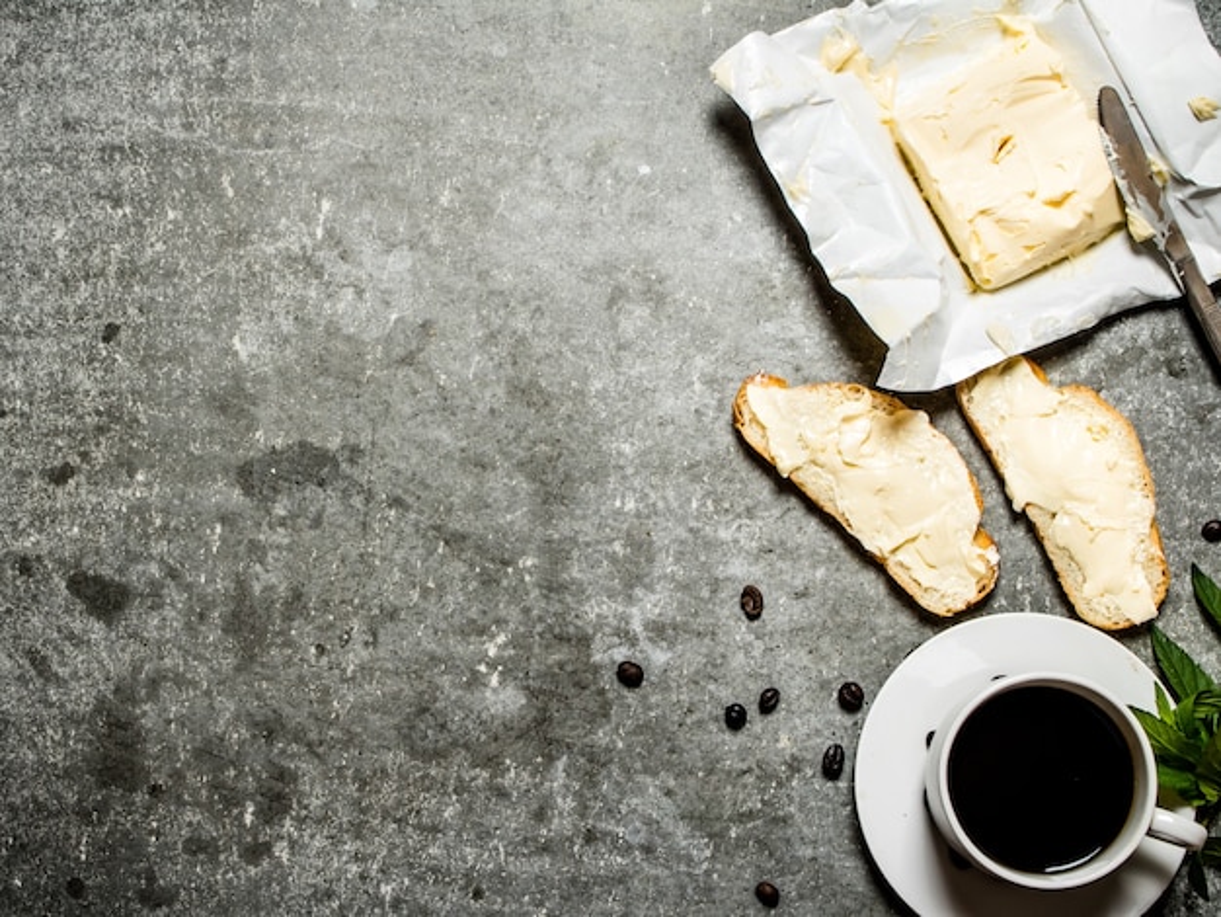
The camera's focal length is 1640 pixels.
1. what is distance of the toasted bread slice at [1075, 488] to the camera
around 0.699 m
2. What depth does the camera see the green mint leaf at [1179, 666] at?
around 0.695 m
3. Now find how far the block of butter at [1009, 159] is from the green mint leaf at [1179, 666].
around 0.226 m
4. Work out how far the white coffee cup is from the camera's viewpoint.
around 0.637 m
